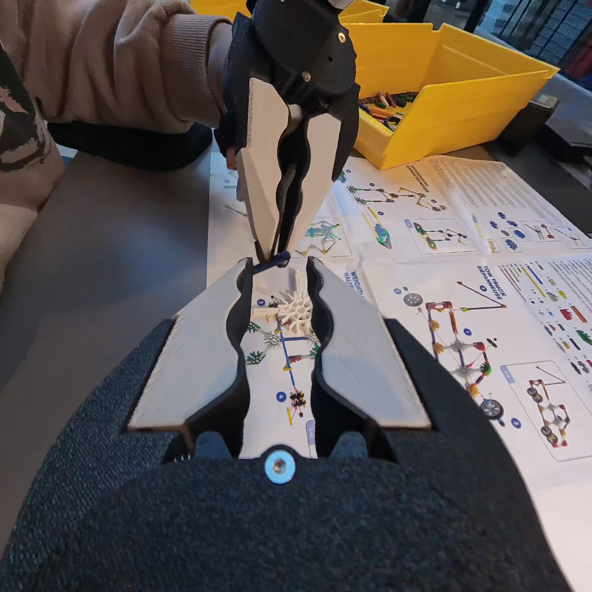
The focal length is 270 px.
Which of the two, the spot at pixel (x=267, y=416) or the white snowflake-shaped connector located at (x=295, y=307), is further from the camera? white snowflake-shaped connector located at (x=295, y=307)
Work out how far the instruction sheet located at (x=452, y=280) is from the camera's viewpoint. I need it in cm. 27.4
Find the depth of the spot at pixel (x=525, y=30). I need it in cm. 384.1
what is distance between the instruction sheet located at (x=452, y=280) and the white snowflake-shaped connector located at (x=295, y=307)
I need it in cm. 16.1
